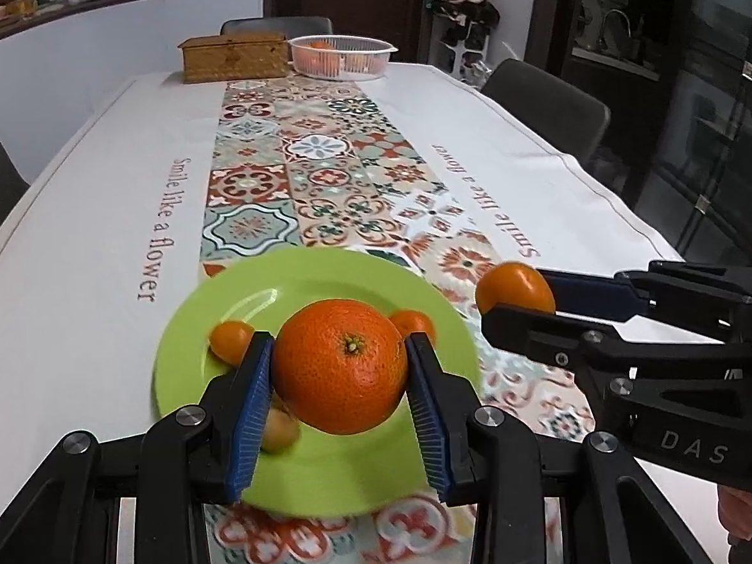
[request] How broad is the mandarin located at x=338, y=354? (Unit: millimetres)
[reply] 37 mm
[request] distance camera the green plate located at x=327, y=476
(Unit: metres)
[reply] 0.193 m
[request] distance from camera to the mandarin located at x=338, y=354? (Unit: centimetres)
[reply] 9.8 cm
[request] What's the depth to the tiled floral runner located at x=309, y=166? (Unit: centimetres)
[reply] 50.7 cm
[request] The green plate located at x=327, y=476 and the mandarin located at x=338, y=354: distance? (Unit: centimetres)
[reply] 13.9 cm
